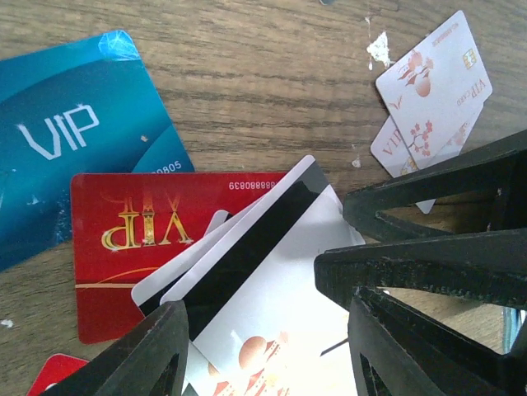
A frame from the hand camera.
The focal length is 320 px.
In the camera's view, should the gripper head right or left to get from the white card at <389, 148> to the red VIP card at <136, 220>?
Left.

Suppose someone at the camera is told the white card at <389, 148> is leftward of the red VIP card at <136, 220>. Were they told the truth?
No.

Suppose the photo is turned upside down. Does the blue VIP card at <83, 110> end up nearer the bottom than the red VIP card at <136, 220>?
Yes.

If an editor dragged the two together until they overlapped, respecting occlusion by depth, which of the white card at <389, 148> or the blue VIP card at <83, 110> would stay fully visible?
The blue VIP card.

